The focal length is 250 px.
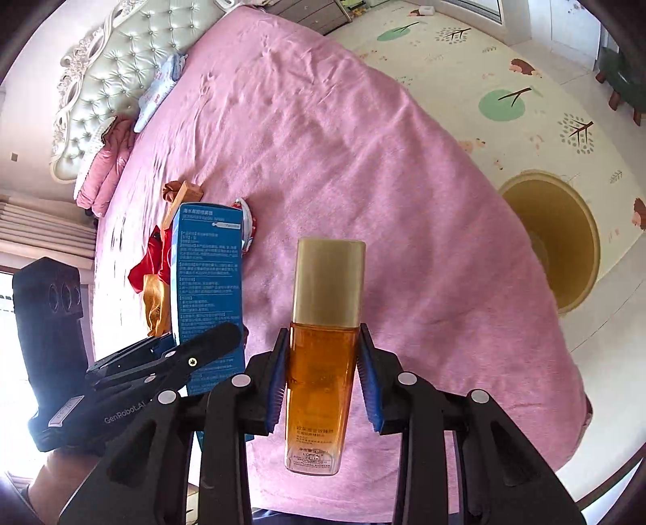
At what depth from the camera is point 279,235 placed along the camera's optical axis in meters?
0.290

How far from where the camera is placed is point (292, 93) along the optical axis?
333mm

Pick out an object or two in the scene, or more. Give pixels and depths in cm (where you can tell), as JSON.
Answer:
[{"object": "matte gold cap", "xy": [330, 282], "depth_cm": 9.7}, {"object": "round tan bin", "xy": [553, 242]}]

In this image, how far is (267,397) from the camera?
7.2 centimetres

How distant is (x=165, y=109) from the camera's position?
0.816 m

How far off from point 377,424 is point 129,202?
1.154 metres

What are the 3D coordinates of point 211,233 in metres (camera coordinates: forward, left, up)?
(0.144, 0.069, 0.024)

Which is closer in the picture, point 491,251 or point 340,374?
point 340,374

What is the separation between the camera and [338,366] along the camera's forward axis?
97 mm

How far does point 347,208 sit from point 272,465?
328 millimetres

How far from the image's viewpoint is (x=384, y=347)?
206 millimetres

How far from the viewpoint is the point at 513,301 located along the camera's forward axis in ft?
0.513

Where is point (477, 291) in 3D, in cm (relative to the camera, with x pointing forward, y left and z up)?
(17.4, -12.8, -1.7)

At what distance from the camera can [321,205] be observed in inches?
10.49

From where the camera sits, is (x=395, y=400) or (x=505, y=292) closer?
(x=395, y=400)

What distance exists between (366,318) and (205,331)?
14.1 centimetres

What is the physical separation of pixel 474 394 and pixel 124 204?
1293mm

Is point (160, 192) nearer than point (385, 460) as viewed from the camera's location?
No
